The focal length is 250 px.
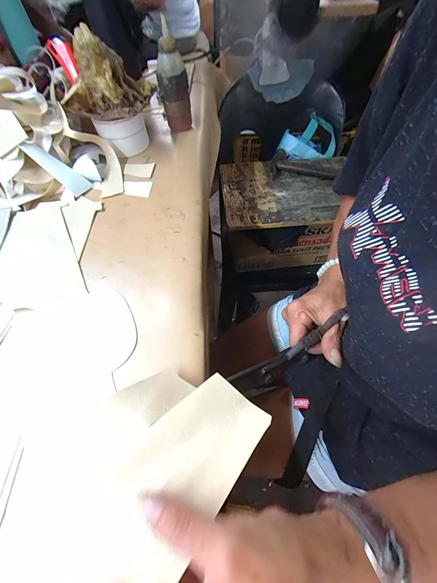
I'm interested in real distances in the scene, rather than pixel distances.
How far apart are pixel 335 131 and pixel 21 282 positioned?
33.24 inches

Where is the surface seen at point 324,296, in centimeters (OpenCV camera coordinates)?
(11.6, 0.6, 27.3)

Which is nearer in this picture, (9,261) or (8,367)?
(8,367)

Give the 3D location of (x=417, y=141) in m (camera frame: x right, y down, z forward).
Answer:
(0.141, -0.107, 0.176)

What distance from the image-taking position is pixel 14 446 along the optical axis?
222mm

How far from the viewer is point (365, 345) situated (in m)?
0.204

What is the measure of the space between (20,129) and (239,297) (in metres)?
0.644

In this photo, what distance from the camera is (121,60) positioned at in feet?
1.244

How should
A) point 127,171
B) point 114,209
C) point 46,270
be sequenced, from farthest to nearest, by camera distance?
point 127,171, point 114,209, point 46,270

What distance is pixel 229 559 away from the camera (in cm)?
11.5

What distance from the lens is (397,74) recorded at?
0.194 meters

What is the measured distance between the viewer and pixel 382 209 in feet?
0.659

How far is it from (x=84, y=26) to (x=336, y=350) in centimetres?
50.1

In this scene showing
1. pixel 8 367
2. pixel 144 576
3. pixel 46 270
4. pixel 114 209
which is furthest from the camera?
pixel 114 209

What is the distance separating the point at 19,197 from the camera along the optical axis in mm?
386

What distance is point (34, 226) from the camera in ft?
1.155

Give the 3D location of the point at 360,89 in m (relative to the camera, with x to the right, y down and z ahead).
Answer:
(0.786, -1.116, 1.367)

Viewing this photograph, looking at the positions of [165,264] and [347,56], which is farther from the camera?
[347,56]

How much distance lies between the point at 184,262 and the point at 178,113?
31.8 centimetres

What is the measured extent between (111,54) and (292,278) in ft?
2.090

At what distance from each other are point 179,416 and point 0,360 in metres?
0.220

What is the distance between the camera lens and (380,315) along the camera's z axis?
0.190m
